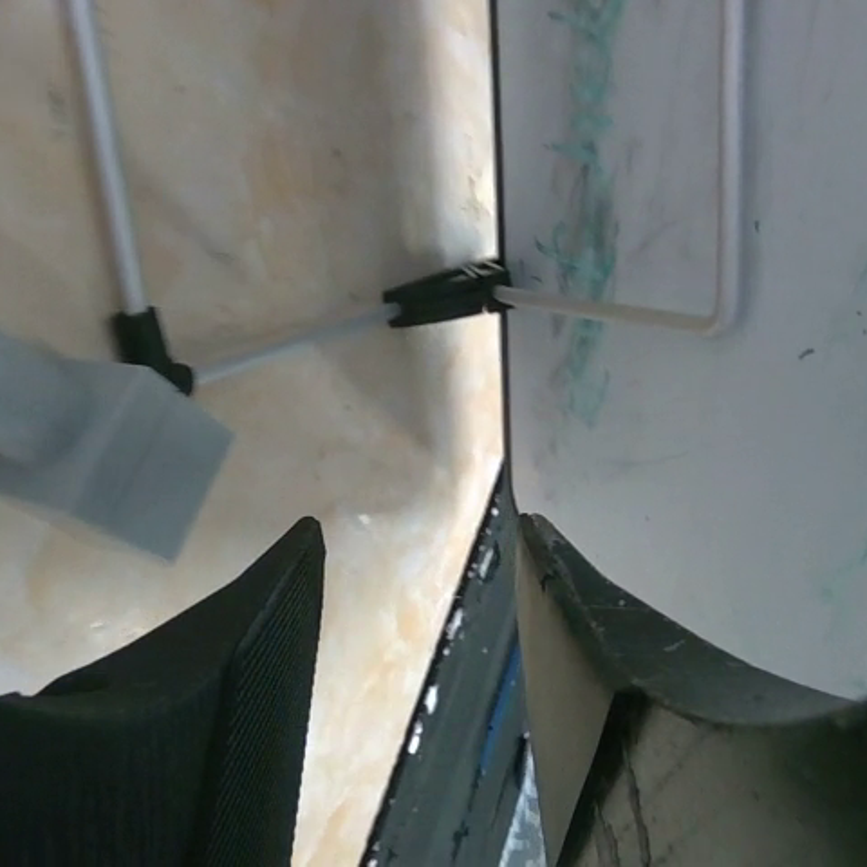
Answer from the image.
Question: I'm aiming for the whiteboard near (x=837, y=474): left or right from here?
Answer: Right

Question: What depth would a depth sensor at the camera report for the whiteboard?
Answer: 143 mm

